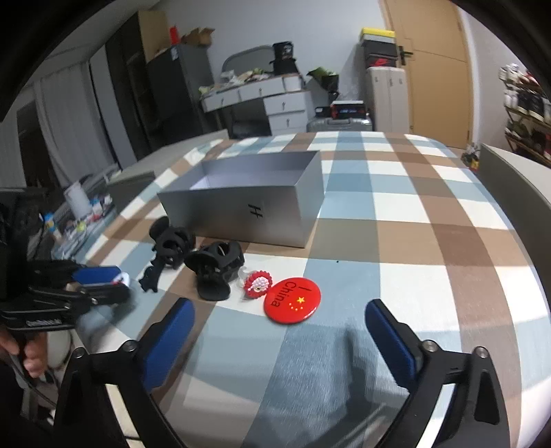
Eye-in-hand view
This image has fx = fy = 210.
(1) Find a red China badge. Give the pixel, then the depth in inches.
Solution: x=292, y=299, 6 inches
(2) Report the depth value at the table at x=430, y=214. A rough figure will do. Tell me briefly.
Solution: Depth: 8 inches.
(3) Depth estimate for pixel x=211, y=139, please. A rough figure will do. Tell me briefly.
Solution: Roughly 25 inches.
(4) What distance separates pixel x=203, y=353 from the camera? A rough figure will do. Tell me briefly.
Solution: Depth: 5 inches.
